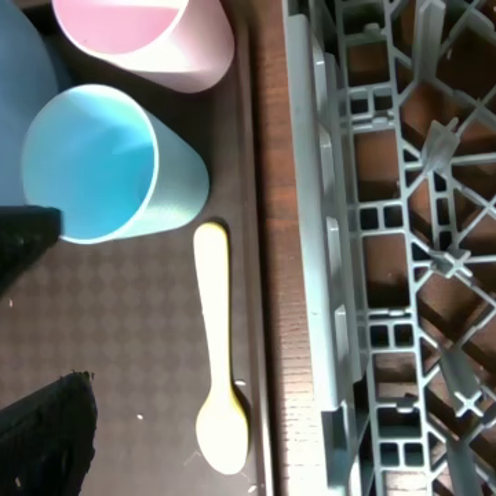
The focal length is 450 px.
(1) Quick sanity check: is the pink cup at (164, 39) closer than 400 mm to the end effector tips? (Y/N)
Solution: Y.
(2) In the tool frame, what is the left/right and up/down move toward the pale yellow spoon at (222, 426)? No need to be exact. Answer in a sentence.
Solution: The alignment correction needed for the pale yellow spoon at (222, 426) in the gripper's frame is 53 mm to the left and 147 mm down.
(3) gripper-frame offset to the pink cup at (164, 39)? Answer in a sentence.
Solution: Go 67 mm to the left, 73 mm up and 156 mm forward.
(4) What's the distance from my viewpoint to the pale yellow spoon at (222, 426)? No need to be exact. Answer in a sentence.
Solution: In camera coordinates, the pale yellow spoon at (222, 426) has a depth of 279 mm.
